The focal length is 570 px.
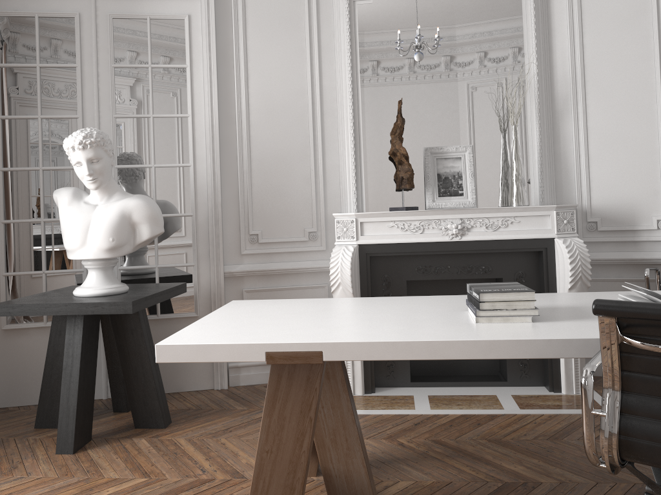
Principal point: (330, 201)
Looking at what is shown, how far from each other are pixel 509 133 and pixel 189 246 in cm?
229

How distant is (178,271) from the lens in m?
3.79

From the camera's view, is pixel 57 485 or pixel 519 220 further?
pixel 519 220

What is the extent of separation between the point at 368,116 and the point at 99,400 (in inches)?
102

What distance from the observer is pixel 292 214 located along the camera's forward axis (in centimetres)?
398

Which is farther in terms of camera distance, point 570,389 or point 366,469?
point 570,389

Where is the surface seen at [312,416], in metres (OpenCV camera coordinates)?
(-0.06, 0.69, 1.84)

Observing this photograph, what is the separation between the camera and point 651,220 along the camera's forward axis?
3.67 meters

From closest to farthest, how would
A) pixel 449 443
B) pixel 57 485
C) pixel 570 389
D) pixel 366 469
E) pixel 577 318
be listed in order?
pixel 577 318 → pixel 366 469 → pixel 57 485 → pixel 449 443 → pixel 570 389

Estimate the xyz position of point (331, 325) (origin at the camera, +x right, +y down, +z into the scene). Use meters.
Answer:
(0.00, 0.44, 2.01)

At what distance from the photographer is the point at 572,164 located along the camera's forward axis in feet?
12.6

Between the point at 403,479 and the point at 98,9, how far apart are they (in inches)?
131

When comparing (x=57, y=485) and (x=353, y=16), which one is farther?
(x=353, y=16)

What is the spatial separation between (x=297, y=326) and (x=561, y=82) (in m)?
2.81

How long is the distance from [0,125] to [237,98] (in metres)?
1.50

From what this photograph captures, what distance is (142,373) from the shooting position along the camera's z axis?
3.14m

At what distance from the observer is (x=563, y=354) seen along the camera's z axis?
5.53ft

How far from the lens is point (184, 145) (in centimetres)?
382

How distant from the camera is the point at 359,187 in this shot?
3973 mm

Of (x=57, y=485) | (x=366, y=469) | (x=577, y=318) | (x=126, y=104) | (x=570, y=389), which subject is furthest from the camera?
(x=126, y=104)

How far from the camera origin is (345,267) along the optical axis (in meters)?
3.50

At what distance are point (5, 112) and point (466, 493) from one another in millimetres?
3424

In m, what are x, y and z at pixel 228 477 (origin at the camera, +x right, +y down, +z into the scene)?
(-0.45, 1.22, 2.51)
